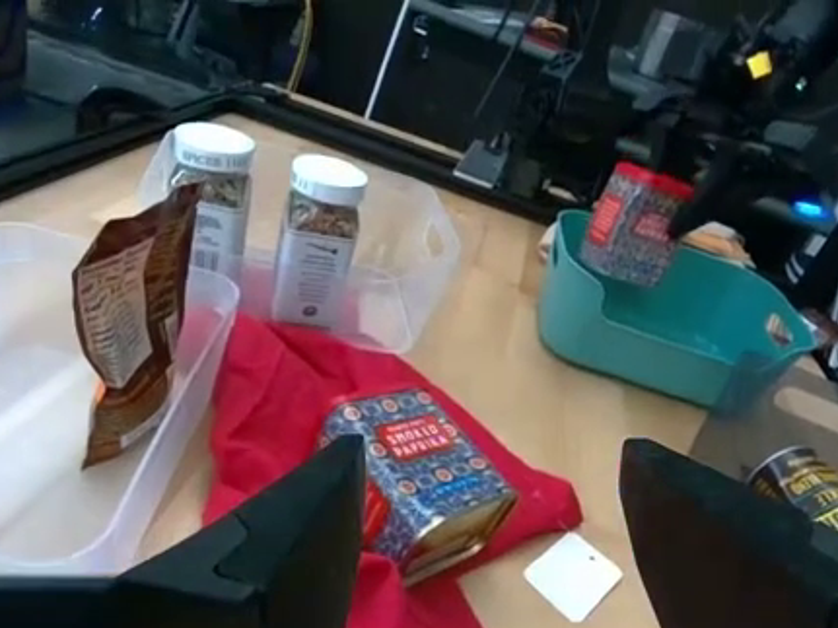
[request] If the photo were rotated 90 degrees clockwise, which would be further left: the small white card at 572,574 or the dark brown packet at 135,261?
[reply] the small white card
[request] If a cloth is pulled across the picture starting from the left edge, which gets covered first: the small white card at 572,574 or the dark brown packet at 135,261?
[reply] the dark brown packet
[request] If you numbered the dark brown packet at 135,261 and the small white card at 572,574 from right to left, which would get number 1: the dark brown packet at 135,261 or the small white card at 572,574?
[reply] the small white card
